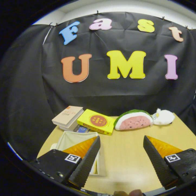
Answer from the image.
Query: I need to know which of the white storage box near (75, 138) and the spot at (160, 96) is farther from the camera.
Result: The spot at (160, 96)
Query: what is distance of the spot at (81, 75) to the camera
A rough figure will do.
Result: 0.87 meters
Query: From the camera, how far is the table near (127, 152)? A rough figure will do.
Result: 0.39 meters
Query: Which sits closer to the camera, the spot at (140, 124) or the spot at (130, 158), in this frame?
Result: The spot at (130, 158)
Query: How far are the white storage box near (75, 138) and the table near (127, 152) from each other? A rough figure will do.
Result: 0.31 meters
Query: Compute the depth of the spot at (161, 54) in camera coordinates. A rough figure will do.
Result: 0.58 meters
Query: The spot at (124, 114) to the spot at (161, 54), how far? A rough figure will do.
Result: 0.75 meters
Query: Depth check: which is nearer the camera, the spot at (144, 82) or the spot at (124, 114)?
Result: The spot at (124, 114)
